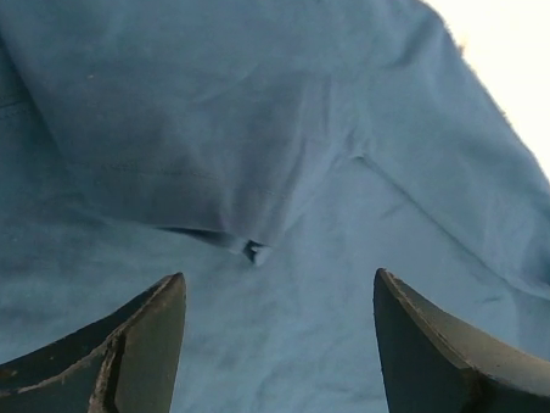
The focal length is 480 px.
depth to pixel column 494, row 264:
37.9 cm
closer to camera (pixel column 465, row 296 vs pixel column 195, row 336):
pixel column 195, row 336
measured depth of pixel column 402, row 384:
11.2 cm
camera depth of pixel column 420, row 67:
29.4 cm
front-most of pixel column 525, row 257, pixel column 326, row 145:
pixel column 326, row 145
